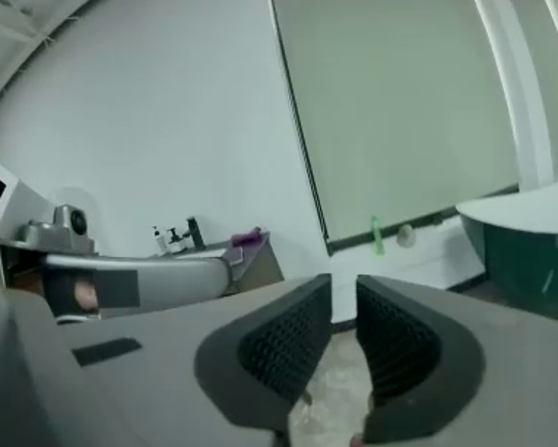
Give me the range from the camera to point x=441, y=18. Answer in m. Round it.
0.82 m
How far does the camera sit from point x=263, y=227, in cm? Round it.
130 cm
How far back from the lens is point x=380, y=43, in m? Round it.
0.99 m
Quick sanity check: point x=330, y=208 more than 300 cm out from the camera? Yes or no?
no
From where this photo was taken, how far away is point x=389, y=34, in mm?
956 mm
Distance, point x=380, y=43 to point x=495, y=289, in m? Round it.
1.83 m
